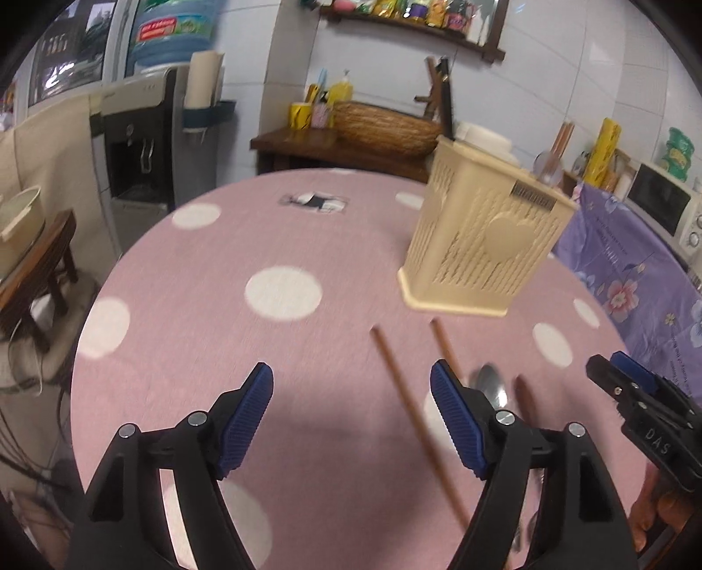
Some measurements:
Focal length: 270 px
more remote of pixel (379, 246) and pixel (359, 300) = pixel (379, 246)
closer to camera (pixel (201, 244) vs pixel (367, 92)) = pixel (201, 244)
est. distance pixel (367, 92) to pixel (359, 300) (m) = 1.072
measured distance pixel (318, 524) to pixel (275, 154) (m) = 0.873
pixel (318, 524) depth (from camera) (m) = 0.112
